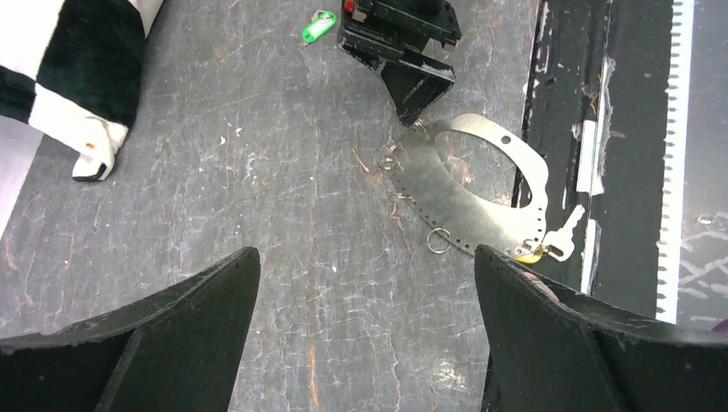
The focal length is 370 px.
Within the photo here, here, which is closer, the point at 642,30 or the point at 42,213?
the point at 642,30

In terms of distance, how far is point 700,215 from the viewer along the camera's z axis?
0.975ft

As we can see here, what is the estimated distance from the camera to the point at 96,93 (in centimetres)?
46.6

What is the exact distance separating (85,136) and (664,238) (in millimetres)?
647

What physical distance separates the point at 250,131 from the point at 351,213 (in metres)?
0.18

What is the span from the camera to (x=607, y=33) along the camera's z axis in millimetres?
356

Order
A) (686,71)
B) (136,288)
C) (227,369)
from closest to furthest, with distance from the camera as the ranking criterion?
(227,369), (686,71), (136,288)

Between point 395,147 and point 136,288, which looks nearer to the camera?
point 395,147

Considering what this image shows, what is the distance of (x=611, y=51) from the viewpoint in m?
0.35

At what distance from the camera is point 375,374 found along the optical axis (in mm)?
344

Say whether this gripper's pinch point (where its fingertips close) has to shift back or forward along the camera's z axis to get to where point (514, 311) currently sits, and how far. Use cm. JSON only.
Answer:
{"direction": "back", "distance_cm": 4.4}

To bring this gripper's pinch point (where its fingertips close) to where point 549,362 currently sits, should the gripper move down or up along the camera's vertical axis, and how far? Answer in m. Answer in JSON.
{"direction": "down", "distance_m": 0.018}

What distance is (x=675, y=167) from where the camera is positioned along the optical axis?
31.1cm

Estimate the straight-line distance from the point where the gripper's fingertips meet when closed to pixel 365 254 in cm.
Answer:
22.8

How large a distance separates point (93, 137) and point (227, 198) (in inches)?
8.36

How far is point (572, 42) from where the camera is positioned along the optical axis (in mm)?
365

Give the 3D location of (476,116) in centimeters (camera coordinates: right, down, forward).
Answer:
(10.8, -9.2, 37.5)

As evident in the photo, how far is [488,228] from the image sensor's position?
0.35m

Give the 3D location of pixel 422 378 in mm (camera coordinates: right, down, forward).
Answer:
(48, 153, 332)

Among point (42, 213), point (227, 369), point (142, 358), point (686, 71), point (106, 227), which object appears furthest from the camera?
point (42, 213)

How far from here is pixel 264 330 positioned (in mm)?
388

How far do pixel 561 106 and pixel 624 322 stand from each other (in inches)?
13.06

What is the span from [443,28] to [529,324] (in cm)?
25.5

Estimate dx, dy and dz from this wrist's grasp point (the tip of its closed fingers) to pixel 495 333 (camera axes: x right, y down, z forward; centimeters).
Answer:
(4.3, 2.3, -2.8)

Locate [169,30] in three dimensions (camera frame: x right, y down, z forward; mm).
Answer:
(-301, -266, 552)

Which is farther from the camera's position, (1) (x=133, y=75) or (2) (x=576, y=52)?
(1) (x=133, y=75)

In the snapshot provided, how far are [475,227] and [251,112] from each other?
1.003 feet
